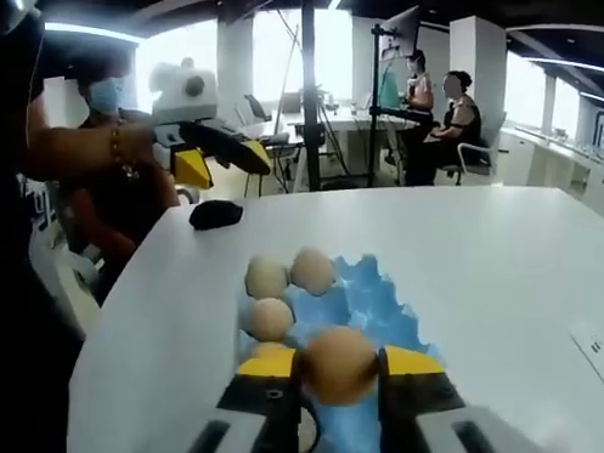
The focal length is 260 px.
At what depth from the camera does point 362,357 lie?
0.328 ft

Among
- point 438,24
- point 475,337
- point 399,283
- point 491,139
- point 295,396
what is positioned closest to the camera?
point 295,396

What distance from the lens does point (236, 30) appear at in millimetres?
3225

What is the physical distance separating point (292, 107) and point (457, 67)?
2746 millimetres

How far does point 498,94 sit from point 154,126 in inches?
182.29

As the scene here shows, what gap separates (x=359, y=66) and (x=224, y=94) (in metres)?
2.26

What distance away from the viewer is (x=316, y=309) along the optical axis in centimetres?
21.8

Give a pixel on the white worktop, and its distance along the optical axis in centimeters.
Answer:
(496, 283), 24.6 centimeters

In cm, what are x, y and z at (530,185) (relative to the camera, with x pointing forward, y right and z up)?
(197.1, 250.9, 48.6)

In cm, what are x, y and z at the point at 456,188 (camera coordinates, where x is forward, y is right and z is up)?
(52.5, 36.4, 9.3)

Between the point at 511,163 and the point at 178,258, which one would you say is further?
the point at 511,163

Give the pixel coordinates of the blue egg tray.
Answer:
(367, 307)

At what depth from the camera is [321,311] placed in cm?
21.6

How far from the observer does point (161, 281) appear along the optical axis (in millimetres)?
303

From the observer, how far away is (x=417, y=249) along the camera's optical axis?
1.073 ft

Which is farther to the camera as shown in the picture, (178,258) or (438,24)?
(438,24)

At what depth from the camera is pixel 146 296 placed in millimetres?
275

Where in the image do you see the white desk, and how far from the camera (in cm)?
[519,295], 21.9 cm

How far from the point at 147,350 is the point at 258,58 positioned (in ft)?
14.26

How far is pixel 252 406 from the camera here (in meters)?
0.06
